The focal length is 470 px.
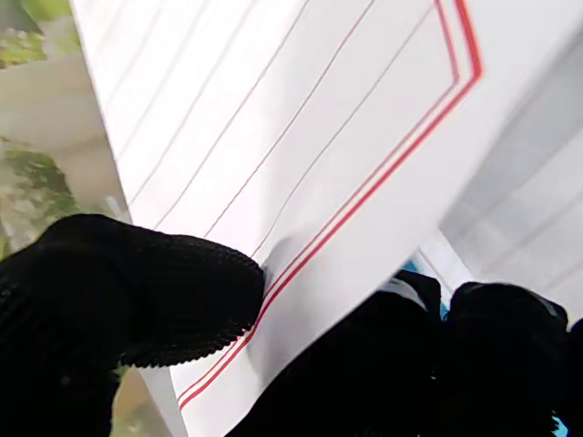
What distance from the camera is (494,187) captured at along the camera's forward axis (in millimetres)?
189

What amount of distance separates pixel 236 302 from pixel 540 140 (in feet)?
0.422

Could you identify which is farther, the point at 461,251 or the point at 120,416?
the point at 120,416

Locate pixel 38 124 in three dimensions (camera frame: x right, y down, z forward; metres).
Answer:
(-0.263, -0.097, 0.524)

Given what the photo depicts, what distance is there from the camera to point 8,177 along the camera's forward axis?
491mm

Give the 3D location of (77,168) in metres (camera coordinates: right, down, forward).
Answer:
(-0.221, -0.050, 0.514)

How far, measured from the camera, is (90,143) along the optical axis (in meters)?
0.531

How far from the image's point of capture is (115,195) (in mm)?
512

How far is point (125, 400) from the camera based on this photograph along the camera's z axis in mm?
439

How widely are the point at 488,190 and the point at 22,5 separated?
0.600 m

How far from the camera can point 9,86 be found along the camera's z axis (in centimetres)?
53.6

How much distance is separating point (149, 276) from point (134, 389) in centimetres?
41.8

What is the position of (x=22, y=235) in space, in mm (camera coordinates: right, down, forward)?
(-255, 17, 469)

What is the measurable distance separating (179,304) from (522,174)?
5.70 inches

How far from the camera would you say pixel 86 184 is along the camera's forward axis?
1.673 feet

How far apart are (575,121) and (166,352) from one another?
0.139m

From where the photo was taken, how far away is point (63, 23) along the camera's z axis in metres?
0.590

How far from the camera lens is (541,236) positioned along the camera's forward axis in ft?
0.577

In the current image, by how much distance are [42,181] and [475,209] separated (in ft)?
1.453
